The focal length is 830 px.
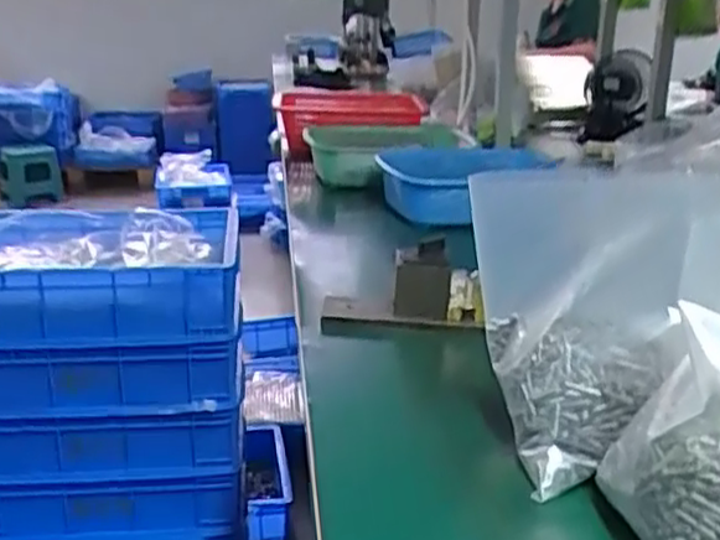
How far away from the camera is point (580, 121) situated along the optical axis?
1735mm

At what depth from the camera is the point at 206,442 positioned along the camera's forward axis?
115.8 cm

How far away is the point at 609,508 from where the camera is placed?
561 millimetres

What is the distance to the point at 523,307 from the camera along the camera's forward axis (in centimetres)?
62.8

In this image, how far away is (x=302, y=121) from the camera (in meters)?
1.522

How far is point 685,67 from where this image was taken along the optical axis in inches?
75.02

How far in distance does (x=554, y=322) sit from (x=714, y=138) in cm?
85.9

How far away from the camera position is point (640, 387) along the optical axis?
0.580 m

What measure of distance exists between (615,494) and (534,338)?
11.8 centimetres

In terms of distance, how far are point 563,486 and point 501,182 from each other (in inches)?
8.36

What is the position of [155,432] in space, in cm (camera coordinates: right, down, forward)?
(-28.3, 22.5, 113.8)

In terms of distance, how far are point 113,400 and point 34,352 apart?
0.125 metres

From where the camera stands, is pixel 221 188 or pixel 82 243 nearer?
pixel 82 243

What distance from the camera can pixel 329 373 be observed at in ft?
2.650

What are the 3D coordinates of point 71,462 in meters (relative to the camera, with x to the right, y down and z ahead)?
(-0.401, 0.268, 1.138)

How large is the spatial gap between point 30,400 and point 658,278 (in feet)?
2.835

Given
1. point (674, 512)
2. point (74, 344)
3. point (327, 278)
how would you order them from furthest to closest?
1. point (327, 278)
2. point (74, 344)
3. point (674, 512)

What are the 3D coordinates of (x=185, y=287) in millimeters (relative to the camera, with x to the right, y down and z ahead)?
(-226, 23, 1065)

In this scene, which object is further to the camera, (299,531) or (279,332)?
(279,332)

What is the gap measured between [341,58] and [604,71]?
124.9 cm

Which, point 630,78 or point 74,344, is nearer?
point 74,344

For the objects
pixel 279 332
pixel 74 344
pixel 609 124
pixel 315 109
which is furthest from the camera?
pixel 279 332

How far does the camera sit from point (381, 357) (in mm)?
820
